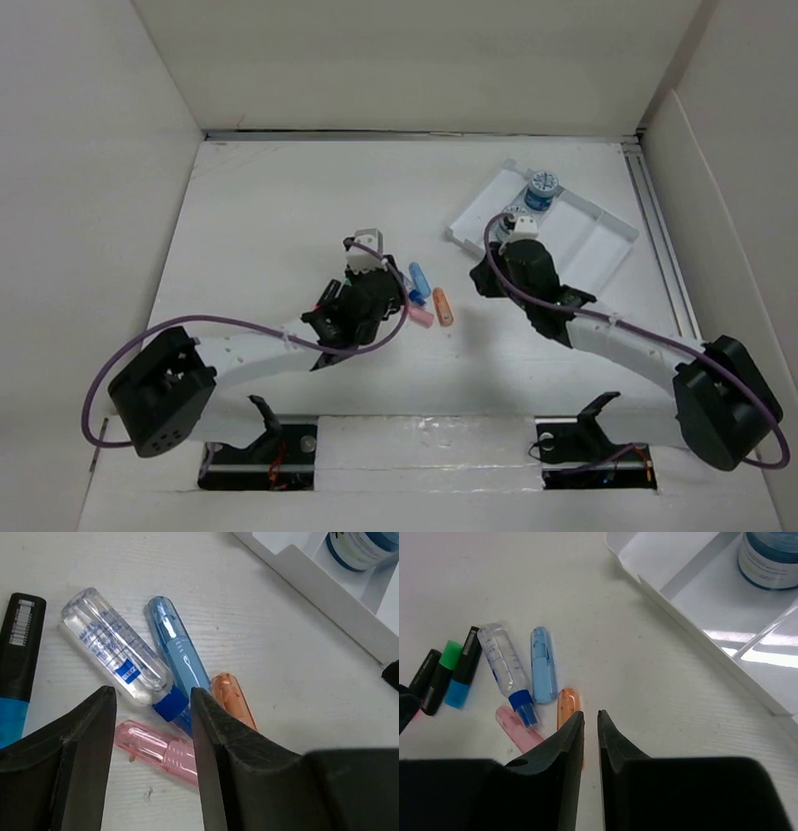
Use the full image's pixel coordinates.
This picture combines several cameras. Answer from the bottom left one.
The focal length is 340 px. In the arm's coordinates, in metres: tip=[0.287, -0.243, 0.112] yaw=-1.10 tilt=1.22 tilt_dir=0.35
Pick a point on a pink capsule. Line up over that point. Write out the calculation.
Pink capsule: at (159, 753)
Where the gripper would land: (111, 720)
Gap right in the image ≈ 0.033 m
Gap up in the image ≈ -0.023 m
Image right, in the arm's axes = (cos(yaw), sin(yaw)) = (cos(-1.10), sin(-1.10)) = (0.454, -0.891)
Image up, in the arm's axes = (-sin(yaw), cos(yaw)) = (0.891, 0.454)
Move = gap right × image right + gap up × image up = 0.033 × (0.454, -0.891) + (-0.023) × (0.891, 0.454) = (-0.006, -0.040) m
New position = tip + move = (0.287, -0.243) + (-0.006, -0.040) = (0.281, -0.283) m
Distance to move = √((-0.006)² + (-0.040)²) = 0.040 m
Lined up to begin with (within 0.02 m)? 0.040 ≥ 0.02, so no
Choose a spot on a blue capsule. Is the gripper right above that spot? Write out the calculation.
Blue capsule: at (176, 651)
Where the gripper would land: (111, 720)
Gap right in the image ≈ 0.045 m
Gap up in the image ≈ 0.051 m
Image right, in the arm's axes = (cos(yaw), sin(yaw)) = (cos(-1.10), sin(-1.10)) = (0.454, -0.891)
Image up, in the arm's axes = (-sin(yaw), cos(yaw)) = (0.891, 0.454)
Move = gap right × image right + gap up × image up = 0.045 × (0.454, -0.891) + 0.051 × (0.891, 0.454) = (0.066, -0.017) m
New position = tip + move = (0.287, -0.243) + (0.066, -0.017) = (0.353, -0.260) m
Distance to move = √(0.066² + (-0.017)²) = 0.068 m
Lined up (within 0.02 m)? 0.068 ≥ 0.02, so no
